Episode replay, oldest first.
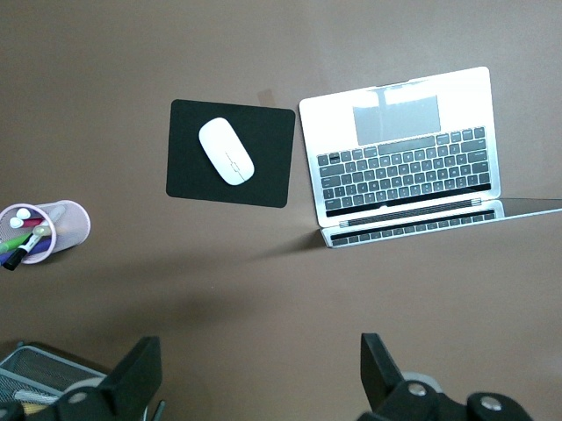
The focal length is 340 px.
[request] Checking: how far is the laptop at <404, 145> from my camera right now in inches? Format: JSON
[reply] {"answer_in": 21.7}
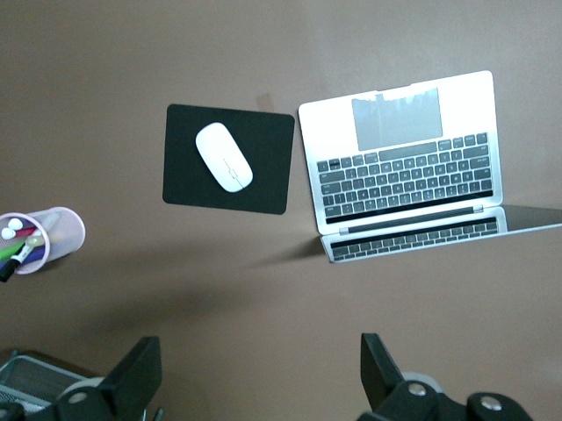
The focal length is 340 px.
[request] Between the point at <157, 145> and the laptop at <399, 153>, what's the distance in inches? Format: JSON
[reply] {"answer_in": 15.4}
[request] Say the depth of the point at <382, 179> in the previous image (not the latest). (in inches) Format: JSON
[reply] {"answer_in": 22.0}
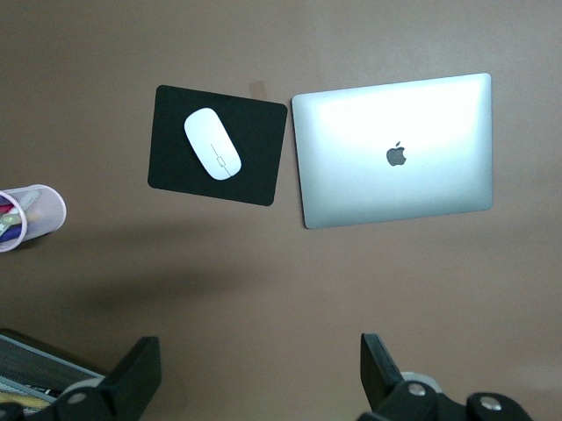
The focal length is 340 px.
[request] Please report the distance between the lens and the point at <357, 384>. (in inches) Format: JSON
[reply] {"answer_in": 24.1}
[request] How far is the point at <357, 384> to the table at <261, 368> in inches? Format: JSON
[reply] {"answer_in": 7.0}
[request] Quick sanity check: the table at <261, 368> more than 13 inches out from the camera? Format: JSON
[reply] {"answer": true}
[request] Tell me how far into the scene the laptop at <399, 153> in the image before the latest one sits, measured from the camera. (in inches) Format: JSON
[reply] {"answer_in": 21.3}
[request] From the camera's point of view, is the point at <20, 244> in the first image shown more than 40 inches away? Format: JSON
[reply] {"answer": false}
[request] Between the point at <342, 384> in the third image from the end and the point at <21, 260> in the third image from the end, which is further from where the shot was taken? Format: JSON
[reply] {"answer": "point at <342, 384> in the third image from the end"}
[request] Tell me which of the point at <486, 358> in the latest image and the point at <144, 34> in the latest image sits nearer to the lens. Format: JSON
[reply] {"answer": "point at <144, 34> in the latest image"}
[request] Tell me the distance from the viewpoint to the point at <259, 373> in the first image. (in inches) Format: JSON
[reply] {"answer_in": 24.2}
